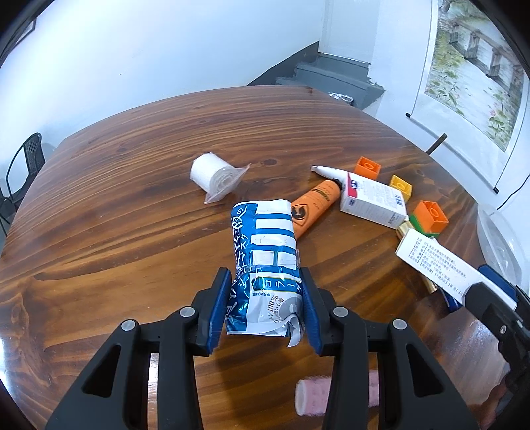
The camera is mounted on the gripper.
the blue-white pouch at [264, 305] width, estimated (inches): 1.4
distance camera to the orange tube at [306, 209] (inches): 7.3
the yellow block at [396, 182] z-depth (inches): 9.0
